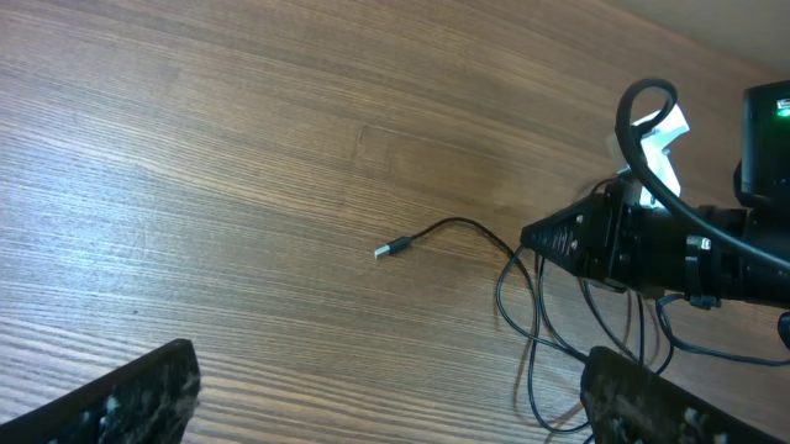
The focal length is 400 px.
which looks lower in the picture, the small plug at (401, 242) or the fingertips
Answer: the fingertips
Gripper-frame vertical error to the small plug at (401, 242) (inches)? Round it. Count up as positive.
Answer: -4
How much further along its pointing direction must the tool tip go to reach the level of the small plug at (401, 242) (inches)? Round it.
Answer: 10
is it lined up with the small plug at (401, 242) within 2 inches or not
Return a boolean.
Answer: false
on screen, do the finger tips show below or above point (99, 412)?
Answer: above
